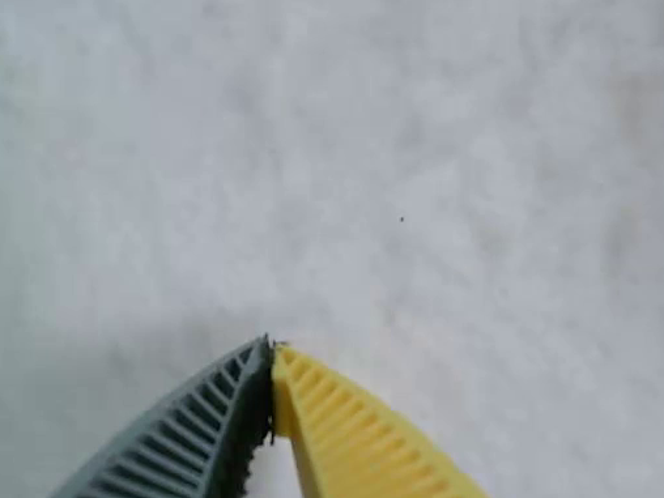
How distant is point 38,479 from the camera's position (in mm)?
139

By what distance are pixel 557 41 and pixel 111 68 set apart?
0.397ft

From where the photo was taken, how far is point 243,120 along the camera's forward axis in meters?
0.156

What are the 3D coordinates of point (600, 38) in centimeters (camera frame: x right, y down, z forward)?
(7.2, -5.6, 16.0)

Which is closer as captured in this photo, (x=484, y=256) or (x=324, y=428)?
(x=324, y=428)

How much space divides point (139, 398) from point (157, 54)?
0.301 ft

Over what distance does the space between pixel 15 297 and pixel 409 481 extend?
11.1 cm

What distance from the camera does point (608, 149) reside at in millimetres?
154

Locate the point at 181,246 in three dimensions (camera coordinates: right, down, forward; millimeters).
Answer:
(-39, -1, 150)

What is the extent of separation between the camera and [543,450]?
140 millimetres

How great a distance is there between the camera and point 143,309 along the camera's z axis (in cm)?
14.7

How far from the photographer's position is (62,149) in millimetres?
155

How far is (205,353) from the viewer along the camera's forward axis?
14.5cm

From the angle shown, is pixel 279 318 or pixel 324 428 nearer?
pixel 324 428

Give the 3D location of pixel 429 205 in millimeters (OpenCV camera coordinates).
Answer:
(25, -11, 152)

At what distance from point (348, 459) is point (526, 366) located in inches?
2.59

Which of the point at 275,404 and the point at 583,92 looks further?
the point at 583,92

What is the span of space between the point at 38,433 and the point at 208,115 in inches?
3.55

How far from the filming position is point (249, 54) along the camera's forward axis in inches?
6.31

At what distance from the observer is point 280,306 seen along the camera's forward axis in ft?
0.481

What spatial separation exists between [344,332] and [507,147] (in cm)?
6.4
